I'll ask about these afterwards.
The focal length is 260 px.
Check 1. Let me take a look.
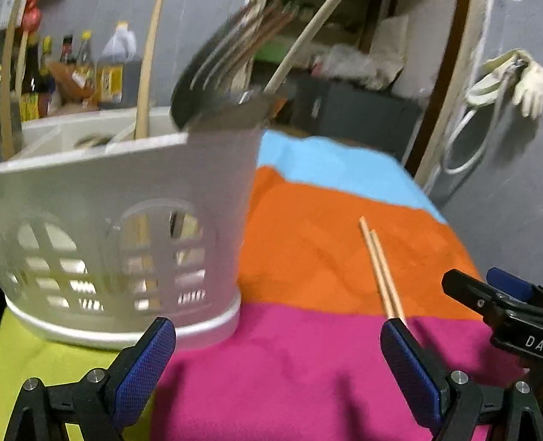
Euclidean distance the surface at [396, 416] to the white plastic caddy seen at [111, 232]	19 cm
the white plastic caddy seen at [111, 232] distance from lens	9 cm
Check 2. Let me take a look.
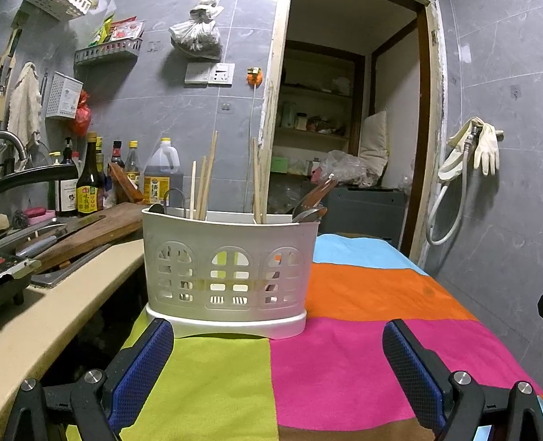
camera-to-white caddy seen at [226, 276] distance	24 cm
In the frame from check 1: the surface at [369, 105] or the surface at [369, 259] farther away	the surface at [369, 105]
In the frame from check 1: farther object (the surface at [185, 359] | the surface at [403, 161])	the surface at [403, 161]
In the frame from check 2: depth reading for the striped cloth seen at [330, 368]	22 cm
